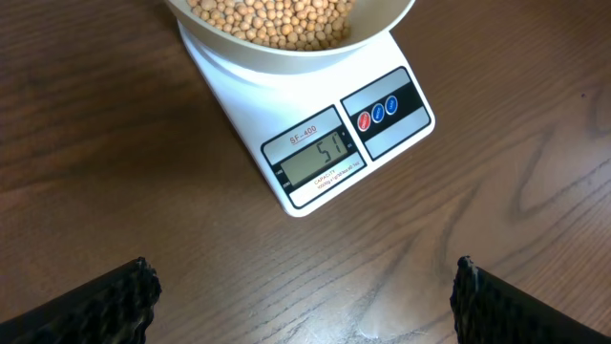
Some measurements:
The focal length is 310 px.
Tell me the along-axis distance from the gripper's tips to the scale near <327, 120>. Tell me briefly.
The remaining forward travel before the fingers are even with the scale near <327, 120> is 16.1cm.
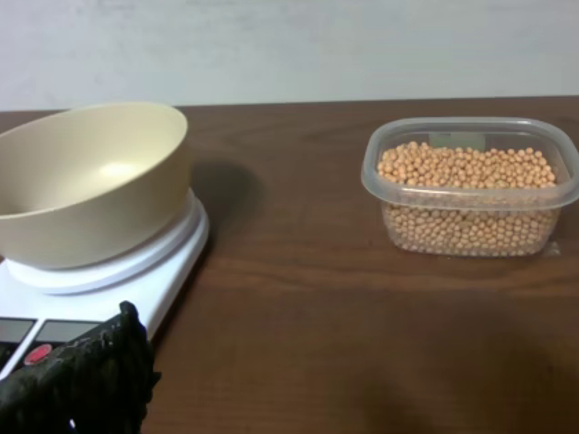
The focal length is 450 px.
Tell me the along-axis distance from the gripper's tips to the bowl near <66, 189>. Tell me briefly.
The remaining forward travel before the fingers are even with the bowl near <66, 189> is 27.8cm.
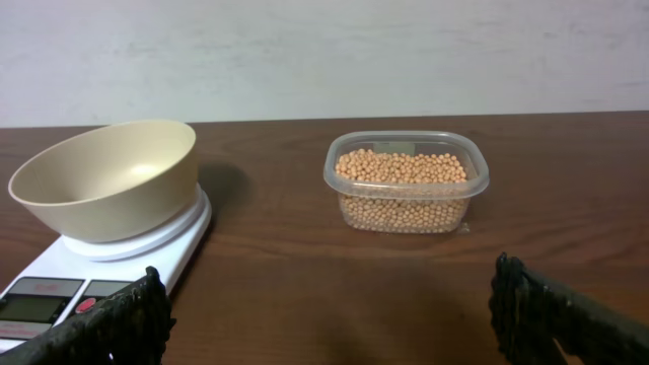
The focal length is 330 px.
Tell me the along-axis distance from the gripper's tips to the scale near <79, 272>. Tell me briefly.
The remaining forward travel before the fingers are even with the scale near <79, 272> is 17.0cm.
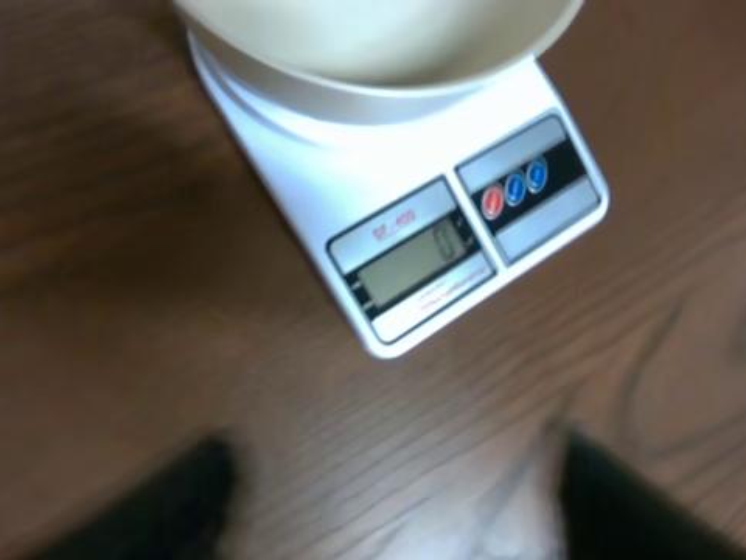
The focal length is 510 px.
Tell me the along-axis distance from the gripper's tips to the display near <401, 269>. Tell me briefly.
The remaining forward travel before the fingers are even with the display near <401, 269> is 14.1cm.
